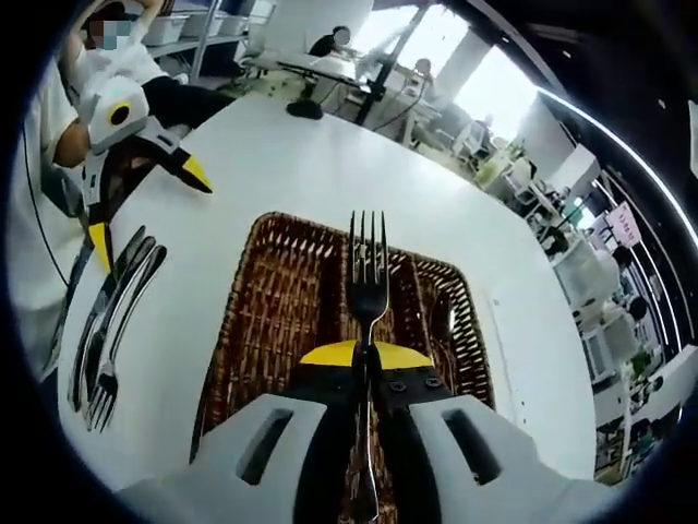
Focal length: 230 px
> Tell me the distance from the viewpoint to the spot at pixel (520, 94). Reply in plain English.
In camera coordinates, the spot at pixel (520, 94) has a depth of 3.06 metres.
> Compare the spot at pixel (395, 185) with the spot at pixel (454, 151): which one is closer to the camera? Reply in plain English.
The spot at pixel (395, 185) and the spot at pixel (454, 151) differ in depth, and the closer of them is the spot at pixel (395, 185).
> Is it the spot at pixel (480, 122) or the spot at pixel (250, 241) that's closer to the camera? Reply in plain English.
In the comparison between the spot at pixel (480, 122) and the spot at pixel (250, 241), the closer to the camera is the spot at pixel (250, 241).
> If I'm looking through this camera, how far away is the spot at pixel (465, 86)? Reply in plain English.
The camera depth at the spot at pixel (465, 86) is 3.13 metres.
> Depth to the spot at pixel (346, 197), please. Reply in plain English.
Looking through the camera, the spot at pixel (346, 197) is about 0.35 metres away.
> In three-dimensional space, how far apart are the spot at pixel (465, 86) and the spot at pixel (250, 241)? Reply in plain English.
The distance separating the spot at pixel (465, 86) and the spot at pixel (250, 241) is roughly 4.47 metres.
> how far is the spot at pixel (480, 122) from the spot at pixel (454, 151) in real life
Reply in plain English.
The segment joining the spot at pixel (454, 151) and the spot at pixel (480, 122) has a length of 0.71 metres.
